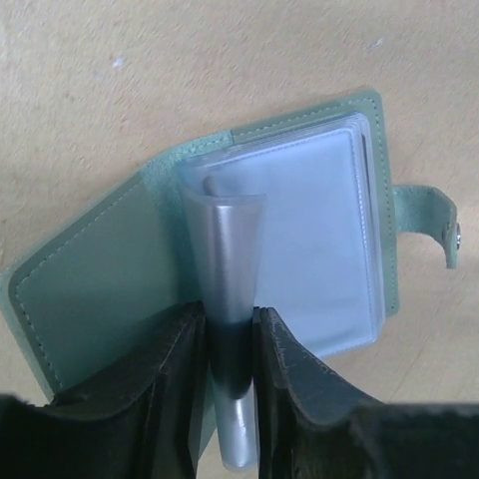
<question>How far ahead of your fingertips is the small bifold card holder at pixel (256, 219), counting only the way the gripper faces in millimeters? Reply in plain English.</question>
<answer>12 mm or so.</answer>
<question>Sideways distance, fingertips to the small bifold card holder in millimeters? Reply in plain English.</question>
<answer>About 9 mm to the right.</answer>
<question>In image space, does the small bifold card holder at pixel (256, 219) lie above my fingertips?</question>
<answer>Yes.</answer>
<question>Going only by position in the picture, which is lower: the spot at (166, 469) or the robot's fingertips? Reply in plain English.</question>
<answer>The spot at (166, 469) is lower in the picture.</answer>
